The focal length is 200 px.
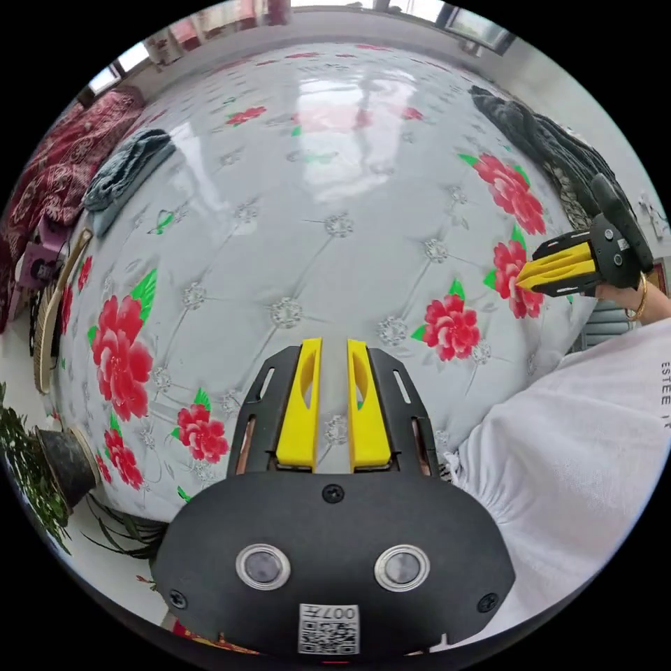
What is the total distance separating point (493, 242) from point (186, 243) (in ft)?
1.714

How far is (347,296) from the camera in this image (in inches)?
9.53

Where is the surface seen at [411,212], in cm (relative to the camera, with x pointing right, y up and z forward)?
(11.2, 19.6, 25.2)

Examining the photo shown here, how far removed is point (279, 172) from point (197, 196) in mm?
173

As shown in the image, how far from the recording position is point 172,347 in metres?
0.234

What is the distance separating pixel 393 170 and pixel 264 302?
1.045ft

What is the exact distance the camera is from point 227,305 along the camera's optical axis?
0.239 meters

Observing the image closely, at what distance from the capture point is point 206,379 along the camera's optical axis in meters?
0.233

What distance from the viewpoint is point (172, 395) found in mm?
231

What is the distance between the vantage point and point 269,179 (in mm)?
260

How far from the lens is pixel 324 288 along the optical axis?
243mm

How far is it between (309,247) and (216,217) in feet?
0.609

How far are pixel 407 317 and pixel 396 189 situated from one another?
218 mm

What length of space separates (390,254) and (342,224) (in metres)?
0.080

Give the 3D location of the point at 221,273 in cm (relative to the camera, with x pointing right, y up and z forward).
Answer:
(-16.8, 9.5, 24.3)

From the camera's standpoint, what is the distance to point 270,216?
0.252 metres

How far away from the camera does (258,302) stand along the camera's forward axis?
240 millimetres

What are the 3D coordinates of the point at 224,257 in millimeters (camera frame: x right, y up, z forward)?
(-167, 121, 246)
